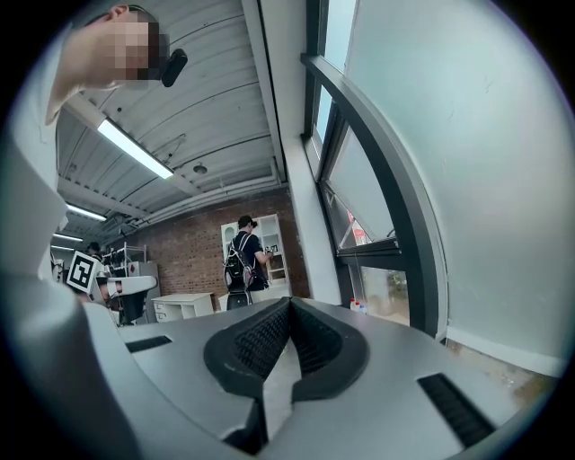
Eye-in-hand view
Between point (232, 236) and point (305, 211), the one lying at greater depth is point (232, 236).
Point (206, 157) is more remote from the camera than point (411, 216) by 1.58 meters.
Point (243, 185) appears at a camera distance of 2.29 meters.
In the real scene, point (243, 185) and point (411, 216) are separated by 2.43 meters, point to point.
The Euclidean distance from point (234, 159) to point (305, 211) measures 1.75 meters.
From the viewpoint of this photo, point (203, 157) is 1.87 meters away.
